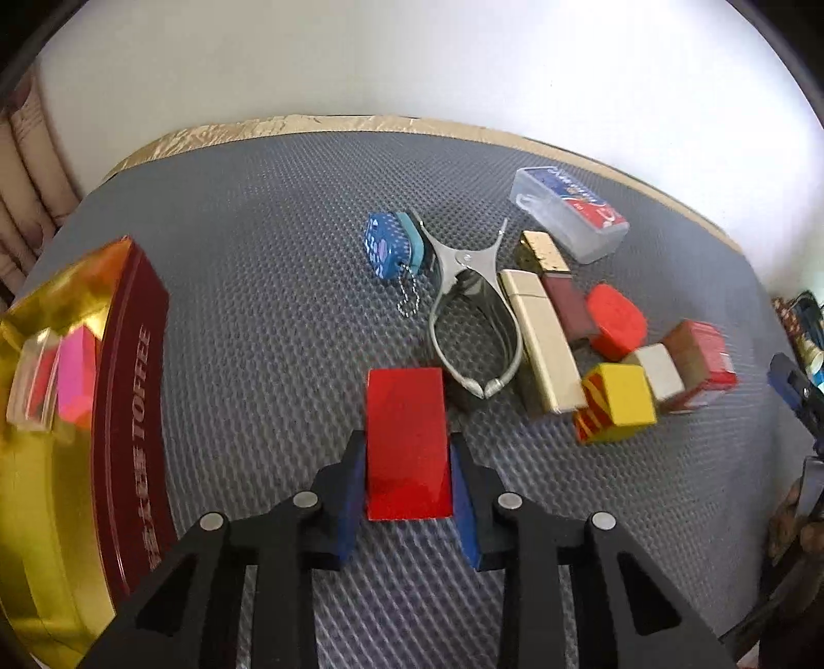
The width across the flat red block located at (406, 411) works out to 2.9 cm.
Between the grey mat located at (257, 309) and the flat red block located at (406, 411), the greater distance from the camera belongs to the grey mat.
